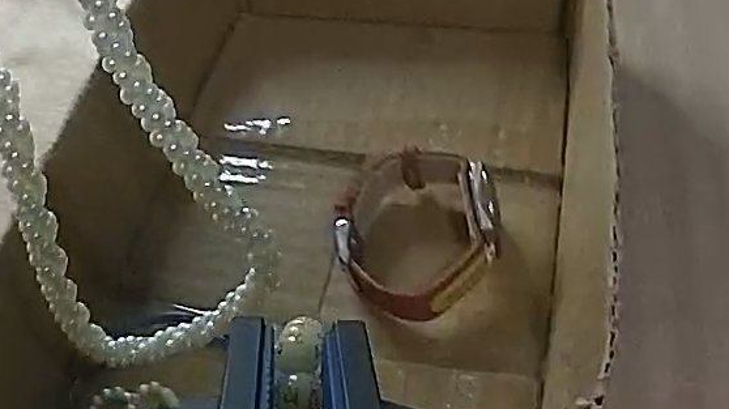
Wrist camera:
### The brown-strap watch won't move. To reach it, does the cardboard box at (316, 37) go up or down in the image?
Down.

### Is the width of the brown-strap watch smaller than 33 millimetres? Write 1 for yes and 0 for no.
0

